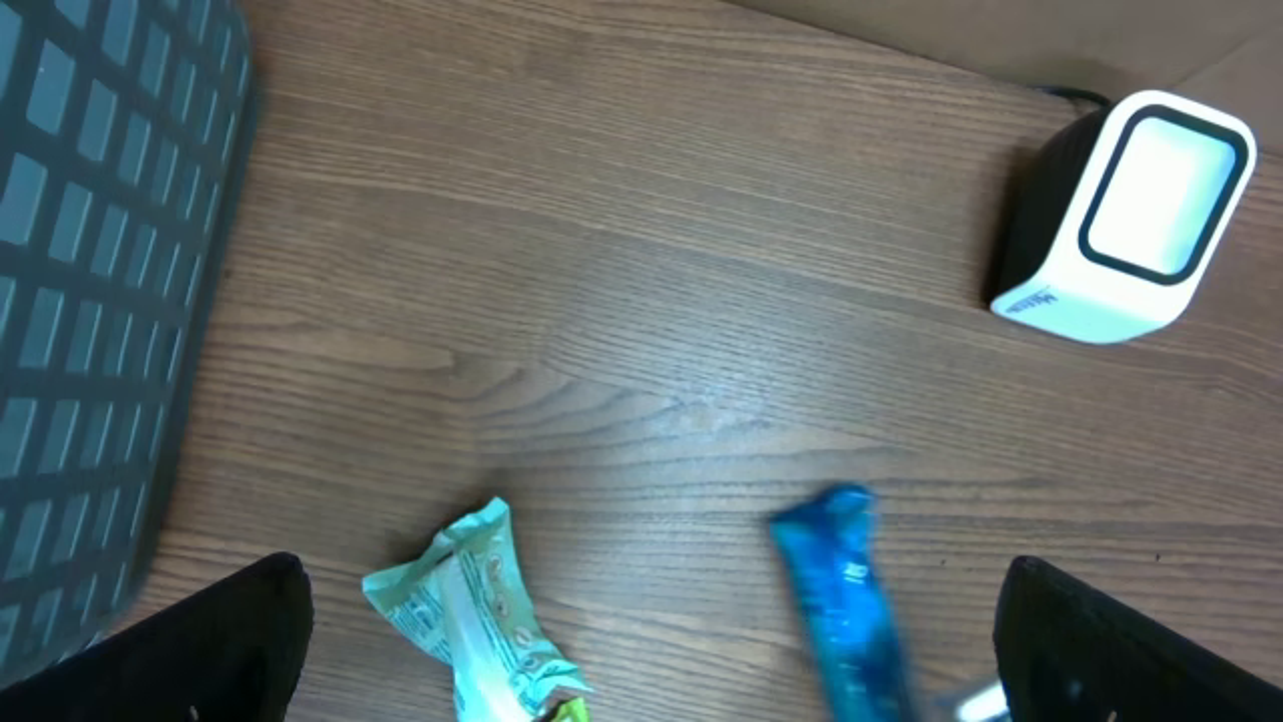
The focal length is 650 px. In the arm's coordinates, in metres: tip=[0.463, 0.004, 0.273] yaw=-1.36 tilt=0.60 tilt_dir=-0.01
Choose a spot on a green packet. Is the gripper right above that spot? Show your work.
Green packet: pixel (452, 598)
Spot straight below the gripper: (569, 484)
Error right in the image ≈ -0.056 m
Error up in the image ≈ -0.052 m
Image right, in the arm's axes = (cos(yaw), sin(yaw)) = (cos(-1.36), sin(-1.36)) = (0.209, -0.978)
Image up, in the arm's axes = (-sin(yaw), cos(yaw)) = (0.978, 0.209)
Move = error right · image right + error up · image up = -0.056 · (0.209, -0.978) + (-0.052) · (0.978, 0.209) = (-0.063, 0.044) m
Target = tip + move = (0.463, 0.004) + (-0.063, 0.044) = (0.400, 0.048) m
Length of the move = √((-0.063)² + 0.044²) = 0.077 m
Lined up (within 0.02 m)? 0.077 ≥ 0.02, so no
